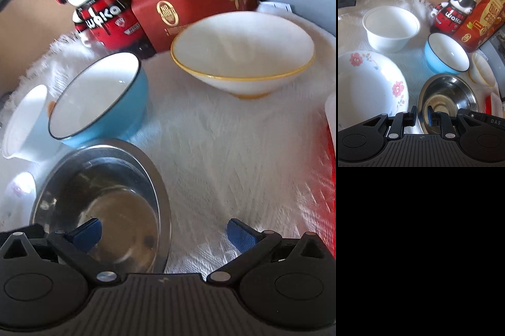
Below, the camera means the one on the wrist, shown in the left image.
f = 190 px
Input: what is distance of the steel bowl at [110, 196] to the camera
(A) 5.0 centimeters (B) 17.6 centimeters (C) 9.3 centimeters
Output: (B) 17.6 centimeters
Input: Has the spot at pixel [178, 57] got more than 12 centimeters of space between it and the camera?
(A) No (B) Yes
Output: (B) Yes
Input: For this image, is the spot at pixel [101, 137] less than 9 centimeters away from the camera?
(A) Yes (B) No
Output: (B) No
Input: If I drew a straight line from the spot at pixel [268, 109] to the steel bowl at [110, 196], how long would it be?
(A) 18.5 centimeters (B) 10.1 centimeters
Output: (A) 18.5 centimeters
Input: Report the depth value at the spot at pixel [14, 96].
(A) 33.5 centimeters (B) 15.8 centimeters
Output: (A) 33.5 centimeters
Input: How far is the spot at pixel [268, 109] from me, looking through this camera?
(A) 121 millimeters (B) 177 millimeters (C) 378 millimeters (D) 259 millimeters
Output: (B) 177 millimeters
